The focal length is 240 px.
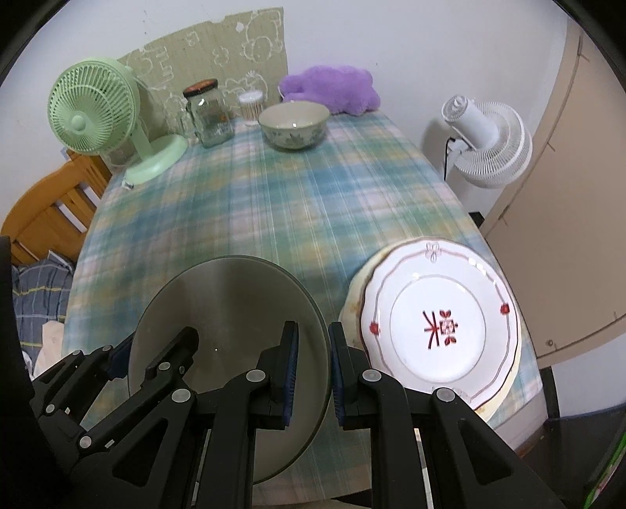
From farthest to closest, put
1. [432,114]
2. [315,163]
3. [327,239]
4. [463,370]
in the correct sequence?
[432,114] → [315,163] → [327,239] → [463,370]

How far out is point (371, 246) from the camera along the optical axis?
11.49 inches

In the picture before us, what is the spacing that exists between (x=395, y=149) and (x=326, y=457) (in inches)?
19.02

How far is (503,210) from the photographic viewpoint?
3.072ft

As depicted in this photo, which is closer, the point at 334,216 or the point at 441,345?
the point at 441,345

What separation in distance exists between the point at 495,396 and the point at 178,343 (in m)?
0.268

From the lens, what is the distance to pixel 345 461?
0.574 ft

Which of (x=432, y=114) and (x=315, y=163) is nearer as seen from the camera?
(x=315, y=163)

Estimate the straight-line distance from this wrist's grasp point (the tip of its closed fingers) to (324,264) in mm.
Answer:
159

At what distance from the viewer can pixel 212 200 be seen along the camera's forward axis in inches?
13.61

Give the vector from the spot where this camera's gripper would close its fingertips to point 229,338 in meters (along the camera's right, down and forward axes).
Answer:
(-0.057, 0.012, 0.024)

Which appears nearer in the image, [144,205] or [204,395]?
[204,395]

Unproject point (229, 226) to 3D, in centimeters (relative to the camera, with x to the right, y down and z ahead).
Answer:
(-11.4, -5.9, 31.7)

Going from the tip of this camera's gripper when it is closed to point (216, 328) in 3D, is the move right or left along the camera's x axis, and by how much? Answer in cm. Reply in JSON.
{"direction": "left", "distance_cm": 6.4}

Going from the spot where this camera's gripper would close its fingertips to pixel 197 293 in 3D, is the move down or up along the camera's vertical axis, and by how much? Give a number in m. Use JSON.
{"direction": "up", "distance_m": 0.021}

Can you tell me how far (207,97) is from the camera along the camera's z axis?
337 mm

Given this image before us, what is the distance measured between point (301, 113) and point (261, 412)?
46.2 centimetres

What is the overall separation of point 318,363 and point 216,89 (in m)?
0.490

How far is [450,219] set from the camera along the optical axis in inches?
12.23

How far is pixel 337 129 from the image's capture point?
1.424ft

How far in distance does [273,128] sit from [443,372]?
15.41 inches

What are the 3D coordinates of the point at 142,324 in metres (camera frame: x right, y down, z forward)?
(-0.104, 0.035, 0.119)

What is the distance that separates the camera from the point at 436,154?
0.725m

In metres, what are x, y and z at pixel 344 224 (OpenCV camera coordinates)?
(0.044, -0.058, 0.310)

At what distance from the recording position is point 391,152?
1.283 feet

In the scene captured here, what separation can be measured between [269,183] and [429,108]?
598 mm

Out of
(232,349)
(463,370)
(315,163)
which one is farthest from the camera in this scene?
(315,163)
